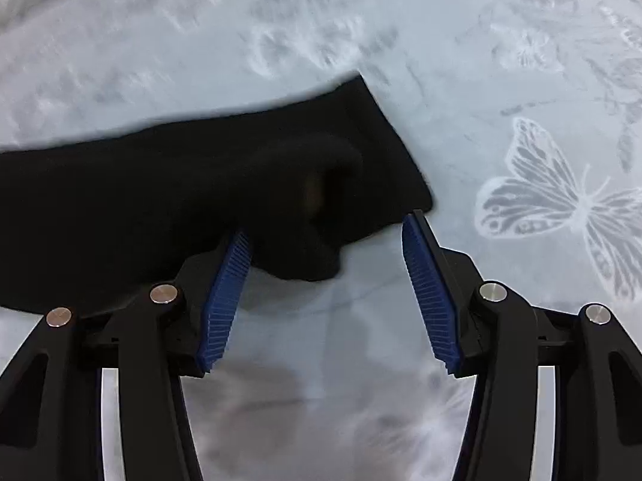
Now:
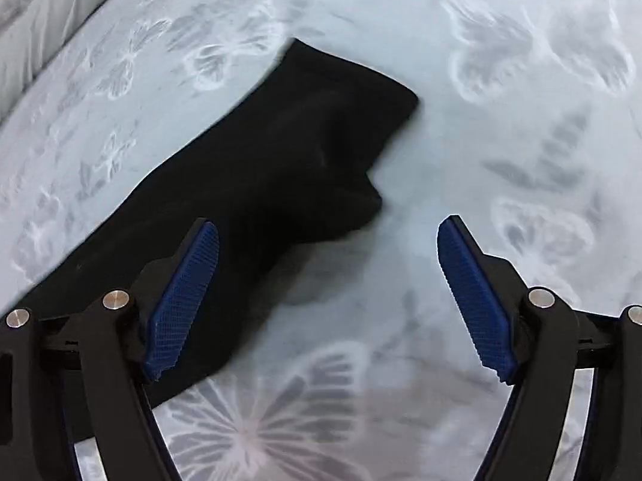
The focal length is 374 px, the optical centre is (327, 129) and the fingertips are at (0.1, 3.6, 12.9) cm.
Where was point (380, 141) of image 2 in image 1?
[374, 222]
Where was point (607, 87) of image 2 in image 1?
[614, 294]
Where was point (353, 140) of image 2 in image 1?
[348, 207]
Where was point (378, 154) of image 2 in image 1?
[365, 233]
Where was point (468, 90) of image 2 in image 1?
[485, 223]
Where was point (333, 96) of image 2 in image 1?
[349, 151]
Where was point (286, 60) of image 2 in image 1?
[338, 91]
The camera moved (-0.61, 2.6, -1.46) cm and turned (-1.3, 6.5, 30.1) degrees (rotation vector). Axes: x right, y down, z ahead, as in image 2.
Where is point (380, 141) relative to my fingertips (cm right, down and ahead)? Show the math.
Same point in image 1: (374, 222)
Lens distortion: small
Without the rotation = (374, 222) rotated by (1.3, -6.5, -30.1) degrees = (370, 188)
Shift in y = 188 - 141 = 47 px
Pixels from centre = 188 - 129 = 59 px
Depth = (focal length * move down - pixels from centre * move ahead) / shift = (374 * 2.6 - 59 * (-1.46)) / 47 = (972.4 - (-86.14)) / 47 = 1058.54 / 47 = 22.5 cm
Right of the camera = (x - centre x) * depth / focal length = (380 - 327) * 22.5 / 374 = 3.2 cm
Down from the camera = (y - centre y) * depth / focal length = (141 - 129) * 22.5 / 374 = 0.7 cm
Offset = (right, down, depth) - fingertips = (3.2, 0.7, 22.5) - (0.1, 3.6, 12.9) = (3.1, -2.9, 9.6) cm
Between the fingers? no
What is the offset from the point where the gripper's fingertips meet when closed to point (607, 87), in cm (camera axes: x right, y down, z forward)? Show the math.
Same point in image 1: (614, 294)
Lens distortion: too large to triangulate
Estimated depth: about 17.5 cm
Right of the camera: about 16.7 cm
Down from the camera: about -2.5 cm
Offset = (right, down, depth) - fingertips = (16.7, -2.5, 17.5) - (0.1, 3.6, 12.9) = (16.6, -6.1, 4.6) cm
Between the fingers? no
